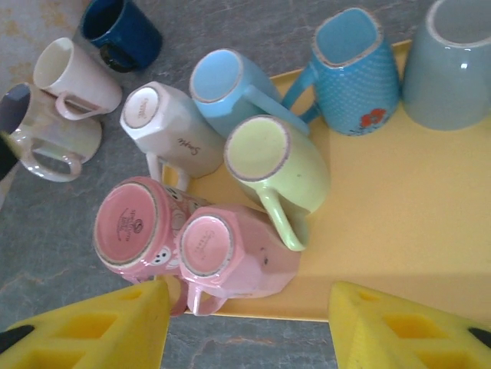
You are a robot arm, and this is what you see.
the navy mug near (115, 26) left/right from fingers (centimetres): left: 18
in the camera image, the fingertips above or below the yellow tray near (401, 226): below
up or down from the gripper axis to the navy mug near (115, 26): up
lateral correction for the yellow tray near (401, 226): right
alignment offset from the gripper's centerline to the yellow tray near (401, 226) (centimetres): right: 14, down: 8
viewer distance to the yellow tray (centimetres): 27
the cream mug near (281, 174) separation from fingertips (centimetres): 15
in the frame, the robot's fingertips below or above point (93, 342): above
